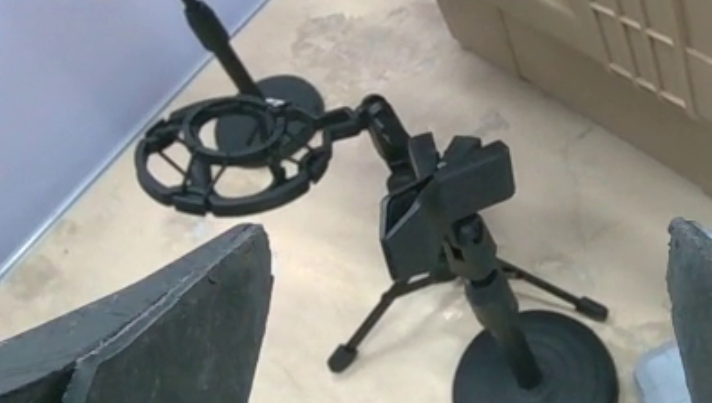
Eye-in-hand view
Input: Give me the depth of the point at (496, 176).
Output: 35.4 centimetres
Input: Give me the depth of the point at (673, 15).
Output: 31.2 centimetres
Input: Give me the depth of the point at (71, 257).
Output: 76.4 centimetres
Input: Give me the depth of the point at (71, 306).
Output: 72.6 centimetres
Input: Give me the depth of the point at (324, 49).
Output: 82.2 centimetres
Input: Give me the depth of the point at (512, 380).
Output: 51.4 centimetres
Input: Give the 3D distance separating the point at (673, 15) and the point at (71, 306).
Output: 58.3 centimetres
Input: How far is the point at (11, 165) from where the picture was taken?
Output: 82.6 centimetres
